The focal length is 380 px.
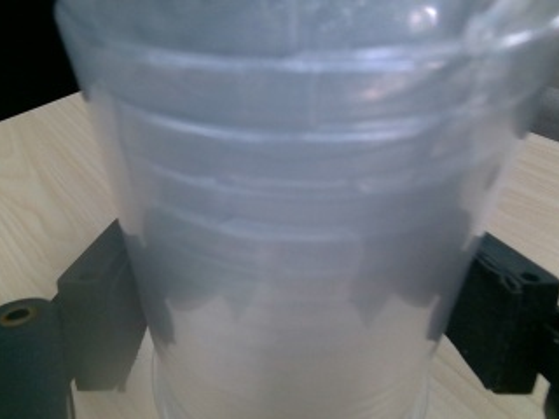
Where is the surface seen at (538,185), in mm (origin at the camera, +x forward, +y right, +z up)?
(296, 193, 18)

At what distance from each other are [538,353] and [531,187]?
0.866ft

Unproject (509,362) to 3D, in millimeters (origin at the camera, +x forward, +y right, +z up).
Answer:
(76, 44, -29)

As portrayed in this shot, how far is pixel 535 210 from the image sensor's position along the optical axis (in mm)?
277

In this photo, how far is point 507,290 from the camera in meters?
0.074

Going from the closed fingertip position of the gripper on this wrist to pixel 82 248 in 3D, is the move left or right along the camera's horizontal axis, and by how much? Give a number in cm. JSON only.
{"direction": "left", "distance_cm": 13.3}

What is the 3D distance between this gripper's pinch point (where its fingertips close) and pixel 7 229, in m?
0.244

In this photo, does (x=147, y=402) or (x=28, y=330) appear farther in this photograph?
(x=147, y=402)

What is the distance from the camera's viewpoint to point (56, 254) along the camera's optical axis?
24.2cm

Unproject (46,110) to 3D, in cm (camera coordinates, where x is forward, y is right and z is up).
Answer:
(37.9, -24.5, 10.4)

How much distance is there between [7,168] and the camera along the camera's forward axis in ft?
1.011

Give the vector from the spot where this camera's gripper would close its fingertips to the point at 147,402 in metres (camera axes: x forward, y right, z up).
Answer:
(0.065, -0.064, -0.085)

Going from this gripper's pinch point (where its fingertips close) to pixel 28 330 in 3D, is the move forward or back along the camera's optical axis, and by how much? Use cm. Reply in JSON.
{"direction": "back", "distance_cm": 5.7}

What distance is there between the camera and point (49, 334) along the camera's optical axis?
0.056m

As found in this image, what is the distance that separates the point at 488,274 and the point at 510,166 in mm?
274

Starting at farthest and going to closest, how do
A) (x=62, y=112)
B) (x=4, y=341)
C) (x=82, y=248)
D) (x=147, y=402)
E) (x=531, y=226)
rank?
1. (x=62, y=112)
2. (x=531, y=226)
3. (x=82, y=248)
4. (x=147, y=402)
5. (x=4, y=341)

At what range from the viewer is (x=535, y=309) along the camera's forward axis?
0.240 feet

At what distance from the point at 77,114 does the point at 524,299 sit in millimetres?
407

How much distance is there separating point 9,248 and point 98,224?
0.060 m

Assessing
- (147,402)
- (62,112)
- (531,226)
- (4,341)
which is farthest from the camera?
(62,112)

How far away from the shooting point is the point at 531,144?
335 millimetres

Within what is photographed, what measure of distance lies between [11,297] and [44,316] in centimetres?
20.4

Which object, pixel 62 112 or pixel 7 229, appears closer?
pixel 7 229

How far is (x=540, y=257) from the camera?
247 mm

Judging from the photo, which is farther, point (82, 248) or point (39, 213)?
point (39, 213)

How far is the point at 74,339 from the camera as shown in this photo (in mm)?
66
